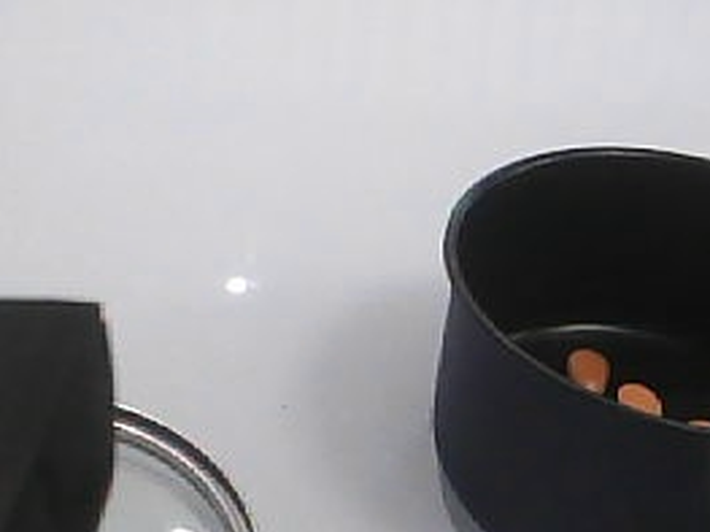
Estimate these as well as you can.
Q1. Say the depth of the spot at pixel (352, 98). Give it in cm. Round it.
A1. The camera is 73 cm from the spot at pixel (352, 98).

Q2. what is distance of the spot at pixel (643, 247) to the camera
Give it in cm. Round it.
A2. 53 cm.

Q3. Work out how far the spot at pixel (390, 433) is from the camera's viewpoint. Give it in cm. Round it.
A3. 51 cm.

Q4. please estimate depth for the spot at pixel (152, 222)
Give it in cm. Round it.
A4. Estimated at 61 cm.

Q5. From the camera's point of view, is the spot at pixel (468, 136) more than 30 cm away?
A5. yes

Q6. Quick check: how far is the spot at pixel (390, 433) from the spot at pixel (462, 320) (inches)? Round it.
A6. About 3 in apart.

